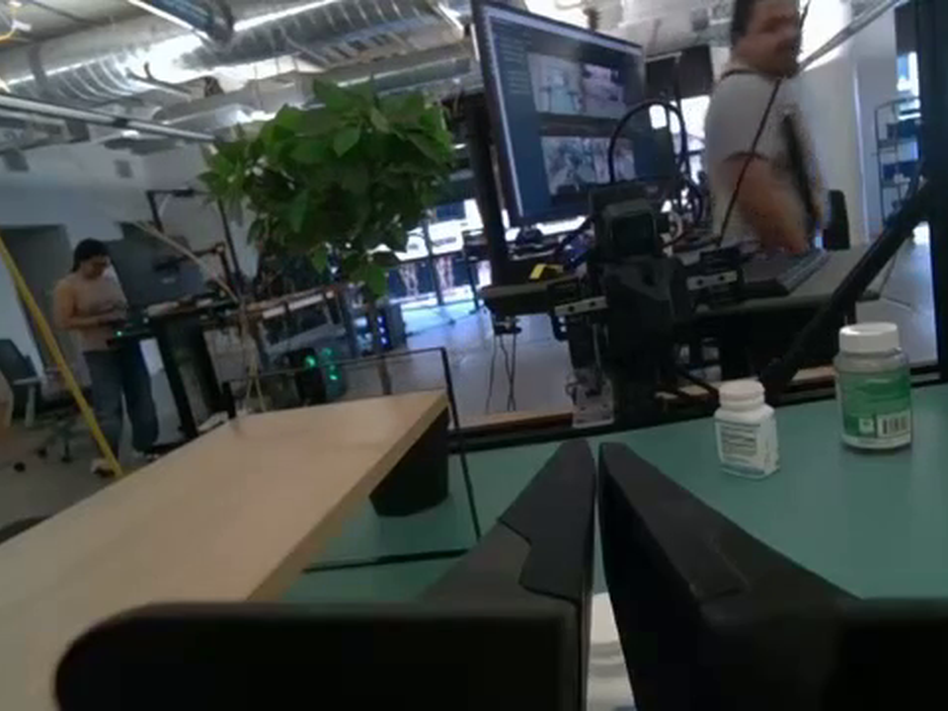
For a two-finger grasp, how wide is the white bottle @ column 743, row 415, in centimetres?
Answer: around 5 centimetres
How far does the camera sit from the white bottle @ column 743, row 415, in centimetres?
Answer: around 58 centimetres
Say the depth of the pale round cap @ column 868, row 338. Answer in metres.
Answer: around 0.58 metres
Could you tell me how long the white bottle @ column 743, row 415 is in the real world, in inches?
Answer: around 4 inches
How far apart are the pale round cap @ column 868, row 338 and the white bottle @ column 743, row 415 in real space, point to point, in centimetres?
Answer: around 13 centimetres
